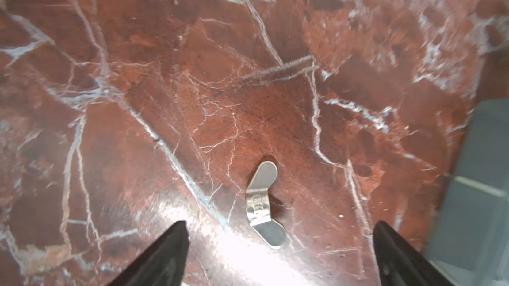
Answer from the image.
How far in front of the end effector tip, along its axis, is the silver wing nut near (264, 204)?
Approx. 4.3 cm.
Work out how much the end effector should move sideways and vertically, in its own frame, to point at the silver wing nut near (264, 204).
Left 1.1 cm, then down 2.9 cm.
